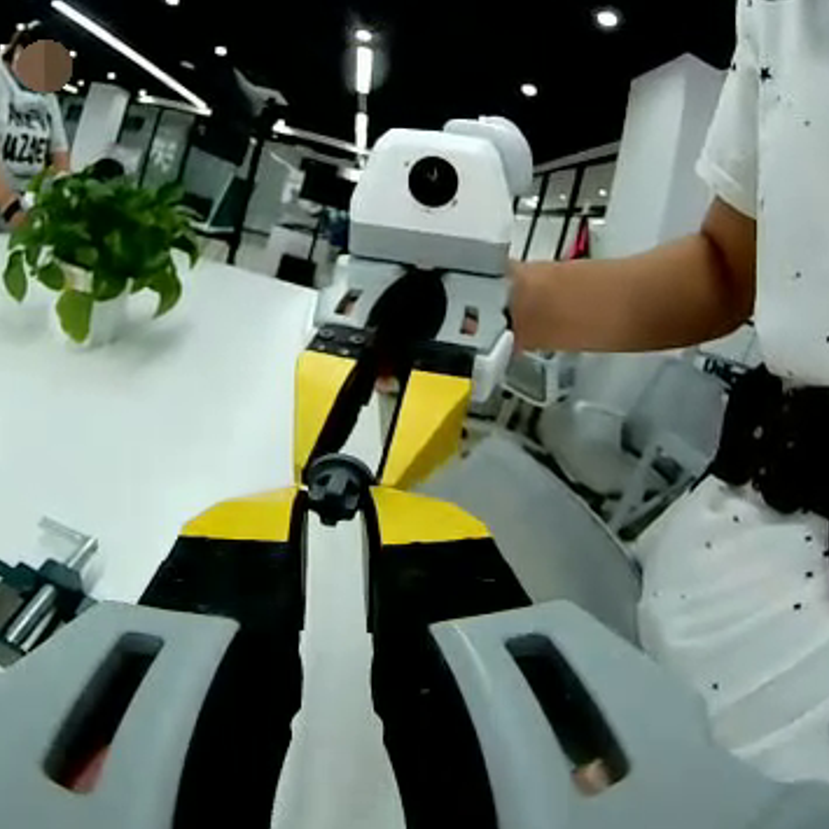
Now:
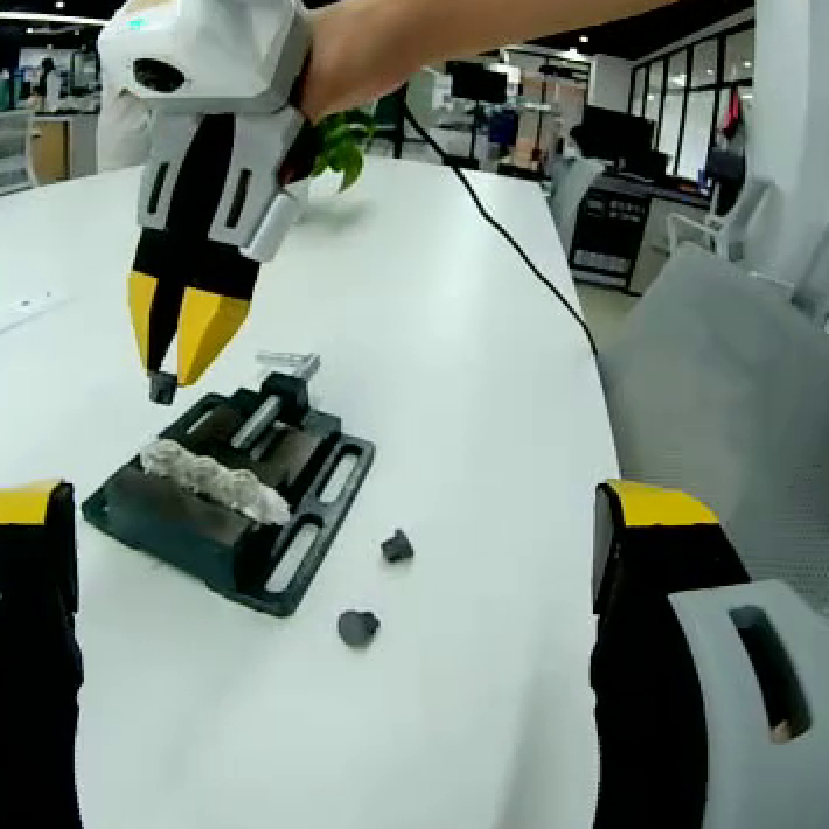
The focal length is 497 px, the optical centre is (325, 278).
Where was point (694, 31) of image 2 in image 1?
[555, 159]
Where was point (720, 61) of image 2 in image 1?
[575, 189]
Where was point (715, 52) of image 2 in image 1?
[572, 180]
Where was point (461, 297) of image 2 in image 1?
[258, 456]
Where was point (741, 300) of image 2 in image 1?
[542, 509]
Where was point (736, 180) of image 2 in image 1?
hidden
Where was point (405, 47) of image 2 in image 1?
moved
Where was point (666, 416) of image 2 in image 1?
hidden
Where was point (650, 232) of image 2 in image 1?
hidden
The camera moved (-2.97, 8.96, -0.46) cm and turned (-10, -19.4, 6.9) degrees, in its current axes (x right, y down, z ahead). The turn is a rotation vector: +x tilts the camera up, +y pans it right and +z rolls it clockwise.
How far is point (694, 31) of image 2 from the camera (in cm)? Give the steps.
Match in image 1: (555, 159)
Lens distortion: too large to triangulate
Estimated depth ≈ 383.6 cm
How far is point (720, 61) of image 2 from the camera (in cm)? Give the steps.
Match in image 1: (575, 189)
Lens distortion: too large to triangulate
Estimated depth ≈ 342.5 cm
